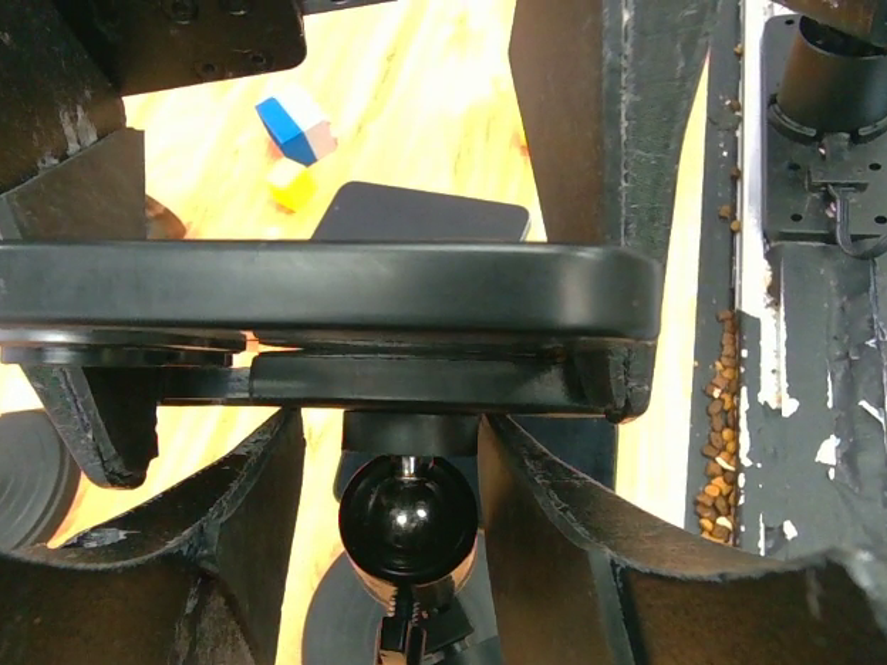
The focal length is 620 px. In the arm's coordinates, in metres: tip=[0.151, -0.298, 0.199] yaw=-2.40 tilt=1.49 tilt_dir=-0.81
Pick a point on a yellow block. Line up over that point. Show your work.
Yellow block: pixel (292, 184)
Spot straight below the gripper: (504, 589)
Offset right in the image ≈ -0.125 m
Offset up in the image ≈ 0.287 m
Image right, in the arm's axes = (cos(yaw), sin(yaw)) = (cos(-2.40), sin(-2.40)) = (-0.737, -0.675)
Image up, in the arm's axes = (-sin(yaw), cos(yaw)) = (0.675, -0.737)
Move = offset right × image right + offset up × image up = -0.125 × (-0.737, -0.675) + 0.287 × (0.675, -0.737) = (0.286, -0.127) m
Target = tip + move = (0.151, -0.298) + (0.286, -0.127) = (0.437, -0.425) m
Length of the move = √(0.286² + (-0.127)²) = 0.313 m
Already lined up (within 0.02 m)? 0.313 ≥ 0.02, so no
